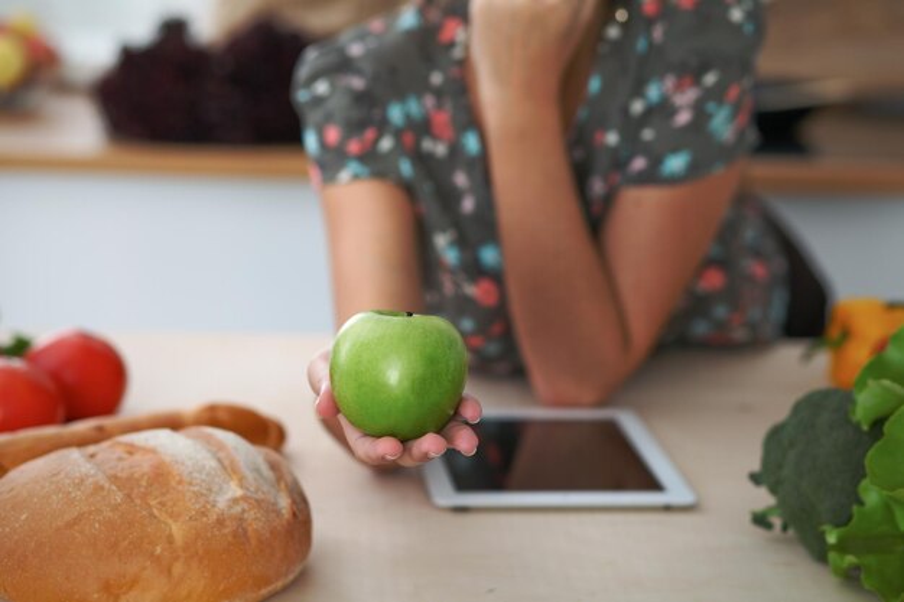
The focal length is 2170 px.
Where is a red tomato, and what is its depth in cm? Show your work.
Position in the image: (83, 373)
Opposite edges: (45, 339), (119, 406)
Span in the image = √((119 - 45)² + (406 - 339)²) = 100 px
Physical span ≈ 8.8 cm
Distance from the camera = focal length × physical span / span in the image = 2170 × 8.8 / 100 = 191.0 cm
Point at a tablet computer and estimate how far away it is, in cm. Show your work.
Position in the image: (559, 462)
Opposite edges: (423, 468), (672, 462)
Span in the image = √((672 - 423)² + (468 - 462)²) = 249 px
Physical span ≈ 21.7 cm
Distance from the camera = focal length × physical span / span in the image = 2170 × 21.7 / 249 = 189.1 cm
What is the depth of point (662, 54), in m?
2.177
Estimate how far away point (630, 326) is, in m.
2.155
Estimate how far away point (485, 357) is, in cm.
222.6
